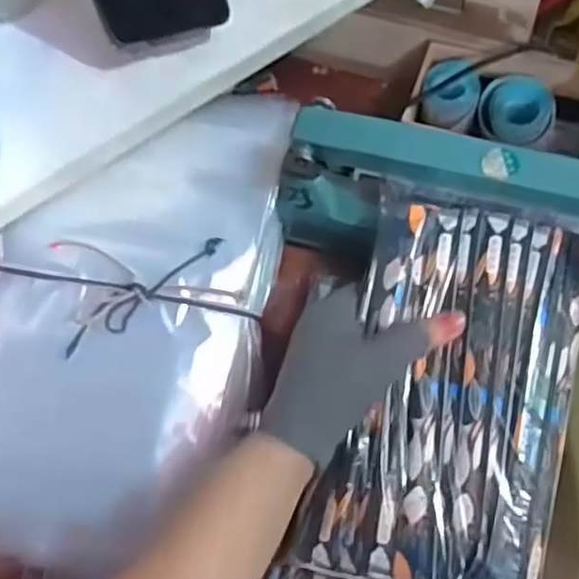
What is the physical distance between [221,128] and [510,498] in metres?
0.33

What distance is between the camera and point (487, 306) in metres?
0.37

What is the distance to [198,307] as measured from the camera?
45.5 cm

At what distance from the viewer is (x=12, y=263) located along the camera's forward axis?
48.8 centimetres

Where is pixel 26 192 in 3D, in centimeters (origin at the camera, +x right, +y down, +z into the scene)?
(-16.4, -6.1, 44.2)

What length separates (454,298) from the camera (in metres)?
0.39

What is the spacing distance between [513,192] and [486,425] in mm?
152

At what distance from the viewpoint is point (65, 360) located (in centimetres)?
45.6

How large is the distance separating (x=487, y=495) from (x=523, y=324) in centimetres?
10.5

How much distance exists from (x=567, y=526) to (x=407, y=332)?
0.604 feet

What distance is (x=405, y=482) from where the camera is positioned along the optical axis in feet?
1.19

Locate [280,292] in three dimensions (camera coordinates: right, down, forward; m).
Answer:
(-0.002, 0.004, 0.515)

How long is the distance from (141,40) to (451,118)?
22.4 cm

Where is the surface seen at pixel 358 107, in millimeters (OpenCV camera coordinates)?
(66, -158, 557)

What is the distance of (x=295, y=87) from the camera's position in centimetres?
57.5

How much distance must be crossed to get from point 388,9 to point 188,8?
0.505 ft

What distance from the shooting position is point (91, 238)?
47.4 centimetres

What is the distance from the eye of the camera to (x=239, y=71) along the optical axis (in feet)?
1.47
